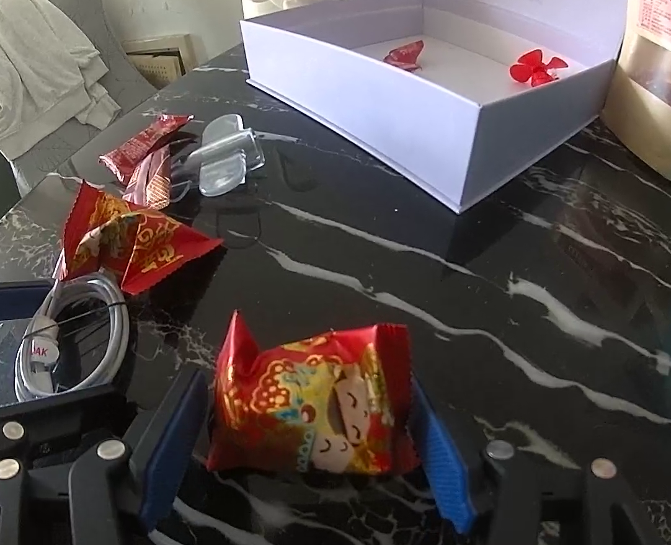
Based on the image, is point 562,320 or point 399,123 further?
point 399,123

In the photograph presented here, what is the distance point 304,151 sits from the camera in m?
0.212

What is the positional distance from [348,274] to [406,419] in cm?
7.0

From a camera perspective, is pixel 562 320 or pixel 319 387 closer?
pixel 319 387

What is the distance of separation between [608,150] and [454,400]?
228 mm

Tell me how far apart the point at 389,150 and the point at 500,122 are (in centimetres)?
6.5

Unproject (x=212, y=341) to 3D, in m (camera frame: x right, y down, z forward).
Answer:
(-0.046, 0.026, 0.137)

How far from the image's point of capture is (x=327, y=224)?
0.568 feet

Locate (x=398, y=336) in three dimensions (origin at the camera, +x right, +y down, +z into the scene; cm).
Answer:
(1.7, 1.7, 10.1)

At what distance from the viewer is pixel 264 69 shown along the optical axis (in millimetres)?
253

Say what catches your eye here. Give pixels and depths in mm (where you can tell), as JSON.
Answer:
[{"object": "black marble table", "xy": [523, 340], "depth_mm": 133}, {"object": "open white box", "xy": [430, 80]}]

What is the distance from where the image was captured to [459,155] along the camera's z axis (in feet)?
0.511

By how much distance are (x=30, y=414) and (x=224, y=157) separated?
0.145 m

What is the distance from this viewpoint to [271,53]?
23.2cm

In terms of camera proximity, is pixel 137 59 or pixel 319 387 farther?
pixel 137 59

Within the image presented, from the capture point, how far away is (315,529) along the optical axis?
0.095 m

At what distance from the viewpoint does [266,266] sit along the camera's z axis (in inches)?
6.28

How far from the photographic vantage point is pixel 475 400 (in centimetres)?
11.9
